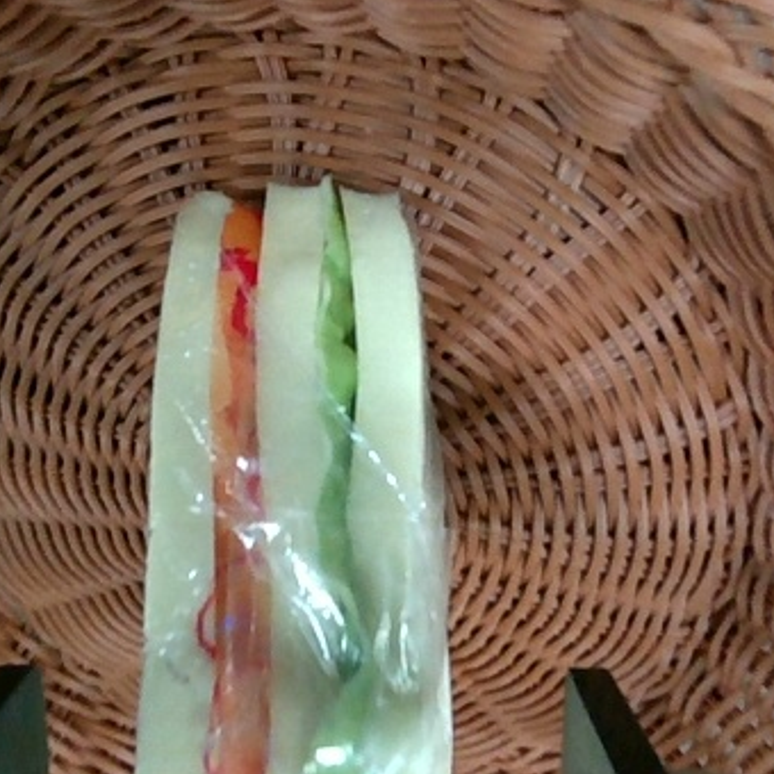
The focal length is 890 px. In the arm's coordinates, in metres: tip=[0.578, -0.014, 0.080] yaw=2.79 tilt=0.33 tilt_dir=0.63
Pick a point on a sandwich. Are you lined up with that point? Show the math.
Sandwich: pixel (290, 588)
Going straight down, the gripper lands at: (311, 679)
Offset right in the picture ~ -0.002 m
Offset up in the picture ~ 0.025 m
Picture right, in the arm's axes = (cos(yaw), sin(yaw)) = (cos(2.79), sin(2.79)) = (-0.939, 0.344)
Picture up, in the arm's axes = (-sin(yaw), cos(yaw)) = (-0.344, -0.939)
Move = offset right * picture right + offset up * picture up = -0.002 * (-0.939, 0.344) + 0.025 * (-0.344, -0.939) = (-0.007, -0.024) m
Goal = tip + move = (0.578, -0.014) + (-0.007, -0.024) = (0.571, -0.038) m
Length of the move = sqrt((-0.007)**2 + (-0.024)**2) = 0.025 m
Lined up (within 0.02 m)? 0.025 >= 0.02, so no
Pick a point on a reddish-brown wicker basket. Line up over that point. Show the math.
Reddish-brown wicker basket: pixel (738, 408)
Going straight down, the gripper lands at: (311, 679)
Offset right in the picture ~ 0.082 m
Offset up in the picture ~ 0.031 m
Picture right, in the arm's axes = (cos(yaw), sin(yaw)) = (cos(2.79), sin(2.79)) = (-0.939, 0.344)
Picture up, in the arm's axes = (-sin(yaw), cos(yaw)) = (-0.344, -0.939)
Move = offset right * picture right + offset up * picture up = 0.082 * (-0.939, 0.344) + 0.031 * (-0.344, -0.939) = (-0.088, -0.001) m
Goal = tip + move = (0.578, -0.014) + (-0.088, -0.001) = (0.490, -0.015) m
Length of the move = sqrt((-0.088)**2 + (-0.001)**2) = 0.088 m
Lined up to begin with (within 0.02 m)? 0.088 >= 0.02, so no
